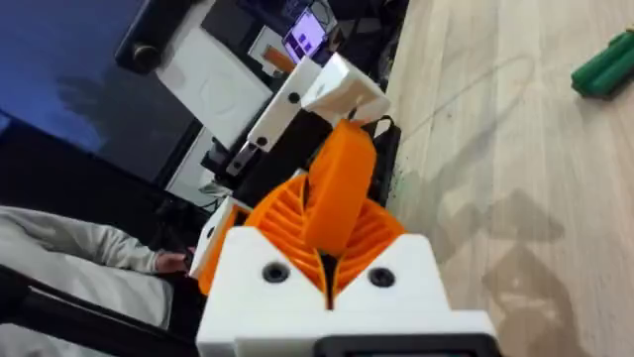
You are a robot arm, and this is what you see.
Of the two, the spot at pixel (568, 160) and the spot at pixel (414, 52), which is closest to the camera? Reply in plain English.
Out of the spot at pixel (568, 160) and the spot at pixel (414, 52), closest to the camera is the spot at pixel (568, 160).

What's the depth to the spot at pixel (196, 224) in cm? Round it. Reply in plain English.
The spot at pixel (196, 224) is at a depth of 123 cm.

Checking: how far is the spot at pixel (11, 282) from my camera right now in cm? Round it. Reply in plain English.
Relative to the camera, the spot at pixel (11, 282) sits at a depth of 27 cm.

